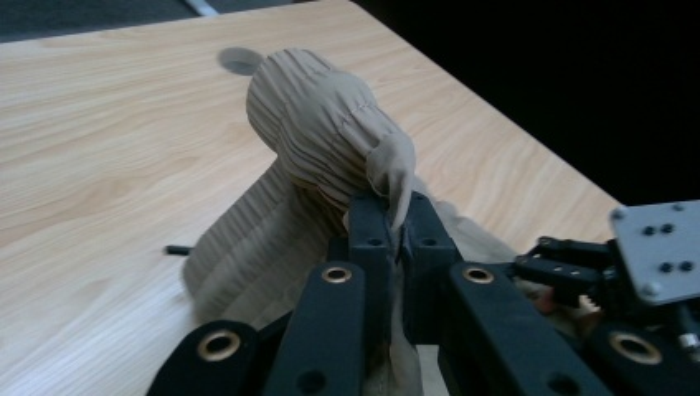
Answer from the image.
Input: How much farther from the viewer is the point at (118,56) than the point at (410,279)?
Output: 24.1 cm
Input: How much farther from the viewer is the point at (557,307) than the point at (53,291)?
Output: 6.6 cm
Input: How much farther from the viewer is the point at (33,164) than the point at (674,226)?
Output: 5.5 cm
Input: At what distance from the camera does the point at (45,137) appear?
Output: 25.1 cm
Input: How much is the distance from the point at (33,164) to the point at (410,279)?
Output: 27.6 cm
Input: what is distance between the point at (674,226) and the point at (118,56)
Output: 42.7 cm
